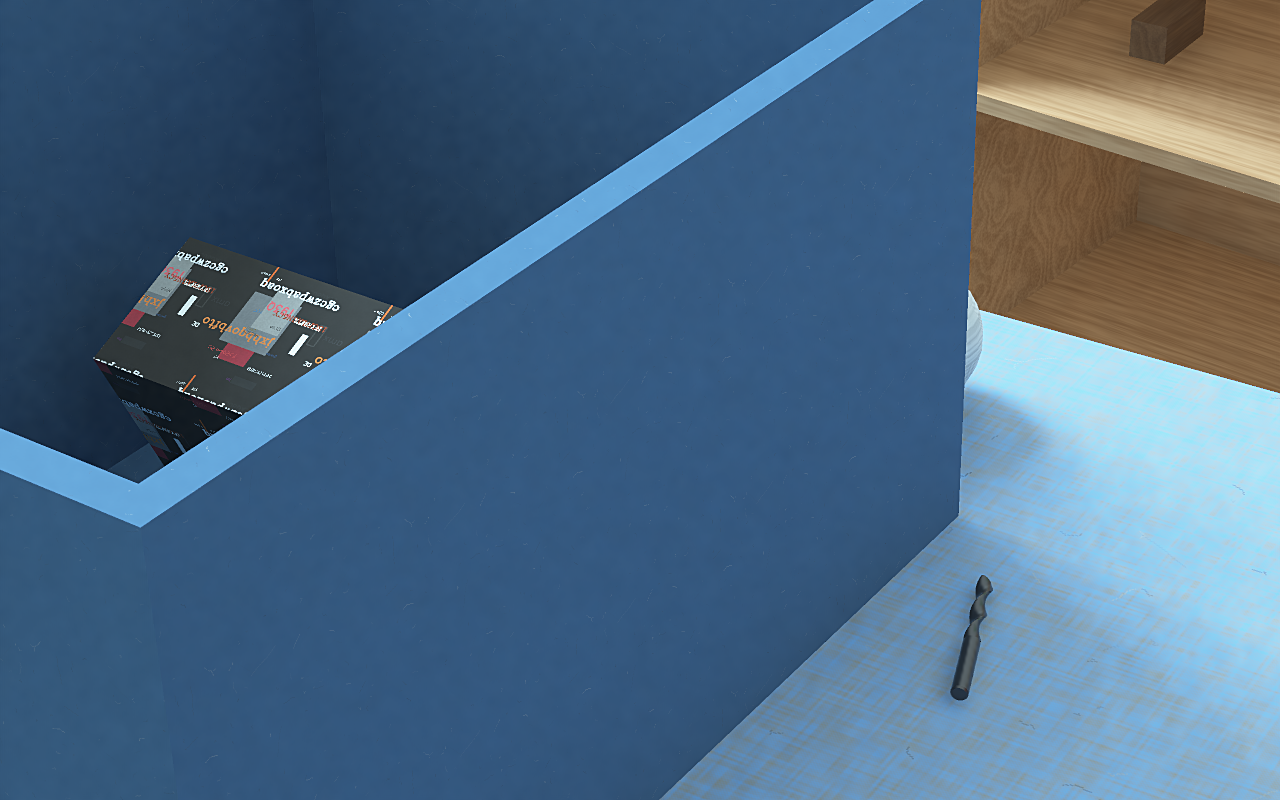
Estimate the camera's range to the surface at (121, 213). I need it in cm. Answer in JSON. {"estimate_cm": 103.3}
the surface at (110, 230) or the surface at (548, 637) nearer to camera
Answer in JSON. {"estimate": "surface at (548, 637)"}
How far off is the surface at (10, 312) from the surface at (121, 213) in cm? Answer in JSON. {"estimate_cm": 6.1}
Please determine whether the surface at (696, 555) is closer to the camera than the surface at (992, 395). Answer in JSON. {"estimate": true}
